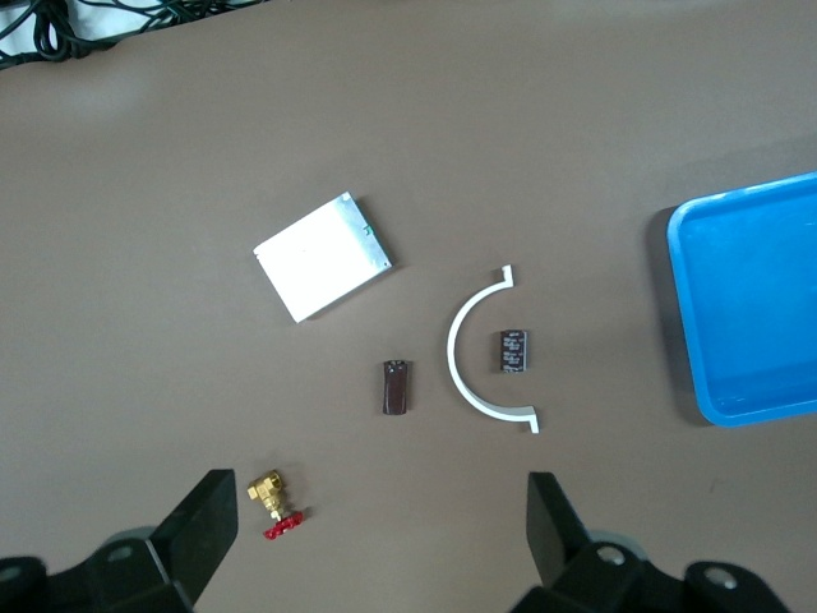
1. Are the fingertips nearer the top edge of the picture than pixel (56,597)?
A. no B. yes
B.
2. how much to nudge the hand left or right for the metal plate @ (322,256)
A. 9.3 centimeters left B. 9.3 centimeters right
A.
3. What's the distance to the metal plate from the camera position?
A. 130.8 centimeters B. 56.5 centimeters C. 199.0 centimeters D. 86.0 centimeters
B.
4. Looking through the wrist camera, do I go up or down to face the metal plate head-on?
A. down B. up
B.
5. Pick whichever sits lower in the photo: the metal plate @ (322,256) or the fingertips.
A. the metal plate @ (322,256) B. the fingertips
B.
